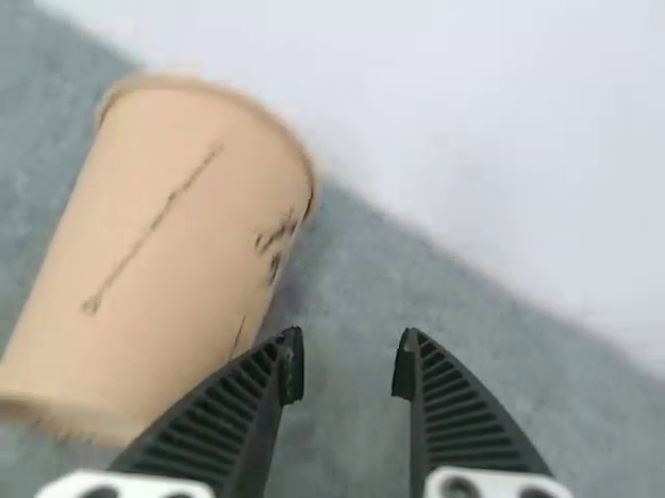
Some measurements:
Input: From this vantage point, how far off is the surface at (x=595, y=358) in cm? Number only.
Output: 23.6
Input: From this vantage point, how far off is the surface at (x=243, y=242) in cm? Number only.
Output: 12.2
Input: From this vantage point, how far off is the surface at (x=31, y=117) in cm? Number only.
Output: 17.8
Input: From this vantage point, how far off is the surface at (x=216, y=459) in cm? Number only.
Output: 8.1
